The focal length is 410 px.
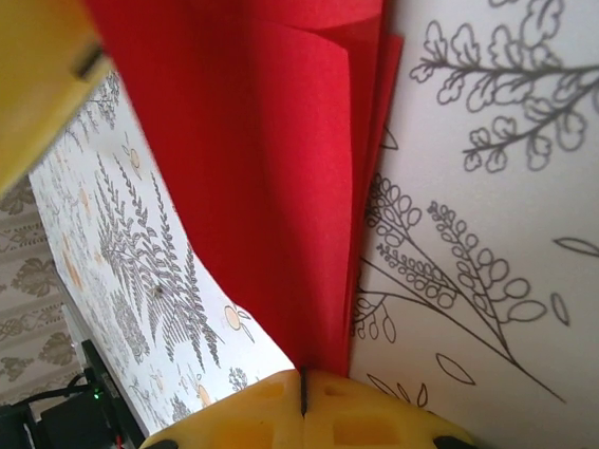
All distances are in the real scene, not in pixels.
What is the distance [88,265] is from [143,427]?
14.6cm

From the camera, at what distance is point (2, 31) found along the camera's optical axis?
44mm

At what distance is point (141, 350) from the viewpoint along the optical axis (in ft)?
0.82

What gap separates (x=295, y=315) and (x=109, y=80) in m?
0.12

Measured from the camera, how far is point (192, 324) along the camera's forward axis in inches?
6.14

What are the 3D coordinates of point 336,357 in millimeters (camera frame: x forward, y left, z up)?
(82, -7, -27)

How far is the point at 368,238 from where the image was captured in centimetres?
6.8

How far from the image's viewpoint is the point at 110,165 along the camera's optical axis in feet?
0.61

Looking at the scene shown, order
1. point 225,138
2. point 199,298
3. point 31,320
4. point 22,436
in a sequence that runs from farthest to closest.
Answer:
point 31,320 > point 22,436 > point 199,298 > point 225,138

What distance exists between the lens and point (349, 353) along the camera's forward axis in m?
0.08

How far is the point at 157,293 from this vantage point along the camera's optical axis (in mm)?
177

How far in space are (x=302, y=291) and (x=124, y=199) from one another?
131 mm

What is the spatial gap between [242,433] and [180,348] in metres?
0.12

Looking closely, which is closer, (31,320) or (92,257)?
(92,257)

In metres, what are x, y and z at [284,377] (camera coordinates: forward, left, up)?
(0.084, 0.003, -0.032)

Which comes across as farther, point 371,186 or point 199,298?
point 199,298

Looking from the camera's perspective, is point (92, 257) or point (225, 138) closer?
point (225, 138)

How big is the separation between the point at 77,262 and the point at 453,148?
0.39 meters

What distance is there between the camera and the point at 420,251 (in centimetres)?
6.1

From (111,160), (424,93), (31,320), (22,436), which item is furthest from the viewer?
(31,320)

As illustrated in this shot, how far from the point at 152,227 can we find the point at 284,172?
10.4 cm

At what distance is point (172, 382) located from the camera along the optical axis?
0.21 m

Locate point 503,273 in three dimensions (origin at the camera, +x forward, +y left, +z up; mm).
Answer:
(51, -25, -6)
